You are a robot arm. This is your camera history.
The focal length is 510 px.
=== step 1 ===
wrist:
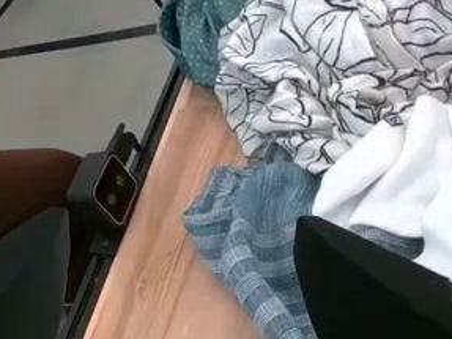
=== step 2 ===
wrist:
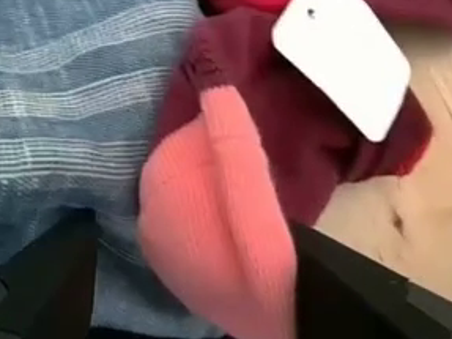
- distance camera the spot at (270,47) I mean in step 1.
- 14.8 inches
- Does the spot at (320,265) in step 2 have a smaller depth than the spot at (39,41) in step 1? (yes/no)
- yes
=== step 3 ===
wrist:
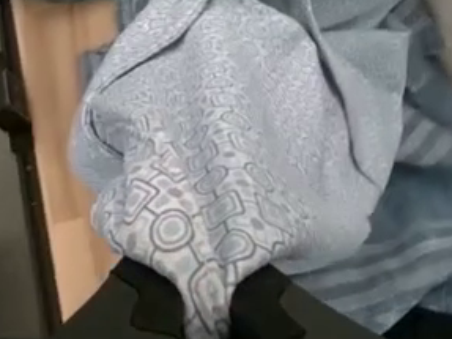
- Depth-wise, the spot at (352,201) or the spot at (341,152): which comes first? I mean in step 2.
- the spot at (341,152)
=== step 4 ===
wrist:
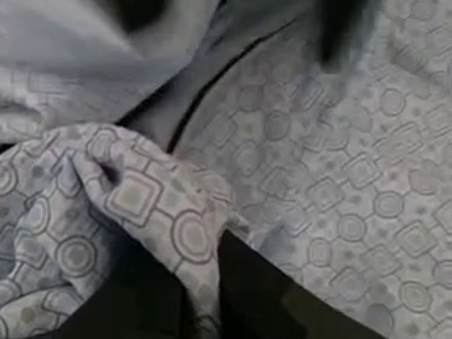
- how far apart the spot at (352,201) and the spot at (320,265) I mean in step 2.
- 4.8 inches
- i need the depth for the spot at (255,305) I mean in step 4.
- 2.8 inches
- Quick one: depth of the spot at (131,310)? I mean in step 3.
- 2.5 inches
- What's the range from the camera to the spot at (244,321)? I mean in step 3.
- 2.7 inches
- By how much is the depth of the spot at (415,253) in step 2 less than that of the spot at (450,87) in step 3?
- 8.3 inches
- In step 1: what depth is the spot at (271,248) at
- 11.3 inches
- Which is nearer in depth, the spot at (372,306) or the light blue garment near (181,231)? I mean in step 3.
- the light blue garment near (181,231)
